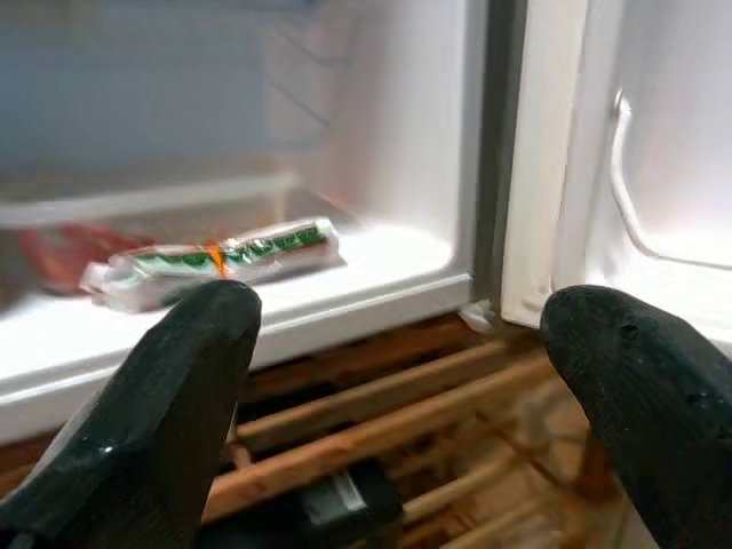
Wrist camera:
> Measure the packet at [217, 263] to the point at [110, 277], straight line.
5.5 cm
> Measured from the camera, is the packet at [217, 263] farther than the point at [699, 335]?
yep
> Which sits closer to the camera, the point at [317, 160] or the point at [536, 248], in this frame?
the point at [536, 248]
